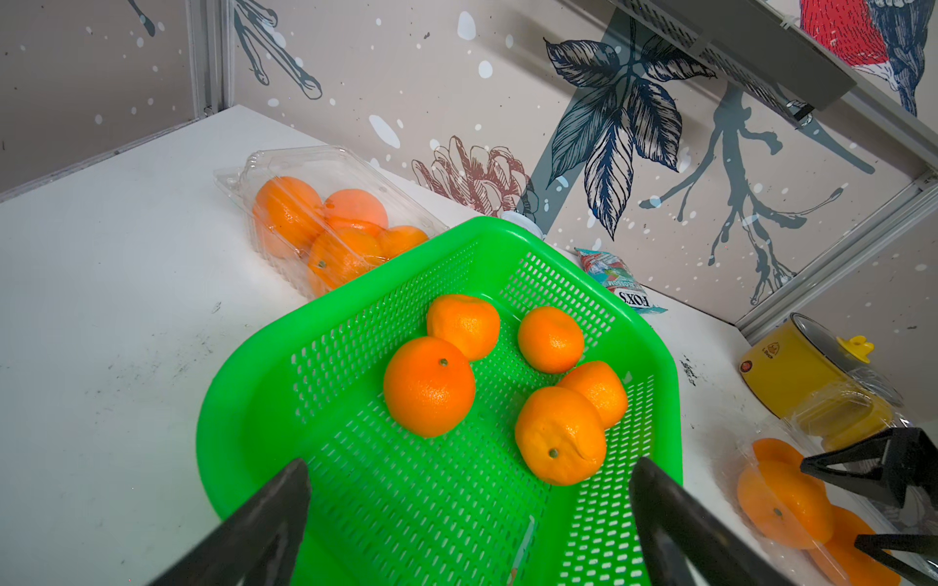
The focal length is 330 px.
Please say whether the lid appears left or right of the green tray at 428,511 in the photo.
right
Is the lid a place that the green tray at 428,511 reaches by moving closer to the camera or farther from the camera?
farther
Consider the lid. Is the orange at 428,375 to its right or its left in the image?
left
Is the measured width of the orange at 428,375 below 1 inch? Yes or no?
No
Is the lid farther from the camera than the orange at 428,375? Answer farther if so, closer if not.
farther
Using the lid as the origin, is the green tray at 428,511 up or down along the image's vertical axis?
down
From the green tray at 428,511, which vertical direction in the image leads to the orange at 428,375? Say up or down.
up
